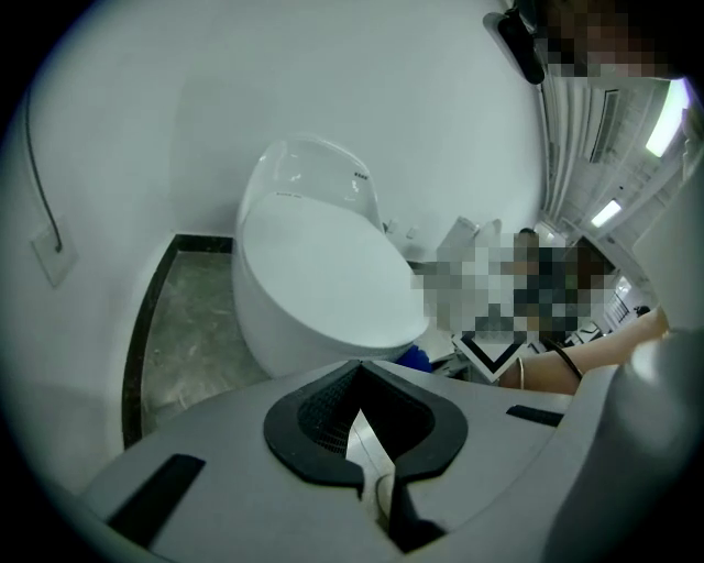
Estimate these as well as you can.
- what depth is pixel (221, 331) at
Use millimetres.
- 472 millimetres
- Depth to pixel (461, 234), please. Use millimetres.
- 1077 millimetres
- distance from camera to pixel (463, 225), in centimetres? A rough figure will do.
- 106 centimetres
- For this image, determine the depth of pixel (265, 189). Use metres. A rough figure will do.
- 0.36 metres
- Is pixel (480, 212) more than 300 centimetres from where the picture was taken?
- No
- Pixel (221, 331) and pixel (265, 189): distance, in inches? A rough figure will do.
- 19 inches
